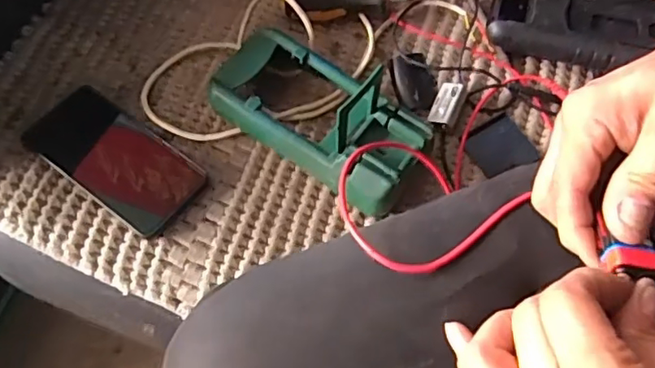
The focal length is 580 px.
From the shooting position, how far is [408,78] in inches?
22.08

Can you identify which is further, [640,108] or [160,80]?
[160,80]

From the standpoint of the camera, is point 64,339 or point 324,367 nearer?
point 324,367

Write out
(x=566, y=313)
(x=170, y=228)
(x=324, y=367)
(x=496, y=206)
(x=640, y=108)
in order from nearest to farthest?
(x=566, y=313) < (x=640, y=108) < (x=324, y=367) < (x=496, y=206) < (x=170, y=228)

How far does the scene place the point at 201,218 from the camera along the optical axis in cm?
52.2

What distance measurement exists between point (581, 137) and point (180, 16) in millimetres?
472

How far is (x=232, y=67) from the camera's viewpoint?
20.96 inches

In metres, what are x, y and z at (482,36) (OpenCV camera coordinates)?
(0.166, -0.158, 0.603)

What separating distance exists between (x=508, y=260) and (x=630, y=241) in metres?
0.069

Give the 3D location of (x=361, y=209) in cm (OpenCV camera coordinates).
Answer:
(3.2, 2.3, 52.6)

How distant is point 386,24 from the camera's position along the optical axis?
0.608 meters

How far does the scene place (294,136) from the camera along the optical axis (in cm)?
51.0

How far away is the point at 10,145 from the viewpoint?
1.844 ft

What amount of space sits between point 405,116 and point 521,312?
10.66 inches

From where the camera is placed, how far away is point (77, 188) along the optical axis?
21.11 inches

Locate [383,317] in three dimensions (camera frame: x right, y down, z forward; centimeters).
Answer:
(3.1, 7.2, 31.5)

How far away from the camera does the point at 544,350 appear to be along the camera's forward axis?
0.244 metres

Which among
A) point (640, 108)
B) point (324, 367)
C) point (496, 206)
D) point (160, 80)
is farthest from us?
point (160, 80)

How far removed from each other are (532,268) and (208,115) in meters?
0.356

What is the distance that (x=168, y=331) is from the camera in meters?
0.539

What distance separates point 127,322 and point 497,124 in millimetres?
402

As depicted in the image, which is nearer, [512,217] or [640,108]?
[640,108]

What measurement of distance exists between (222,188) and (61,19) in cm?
27.3
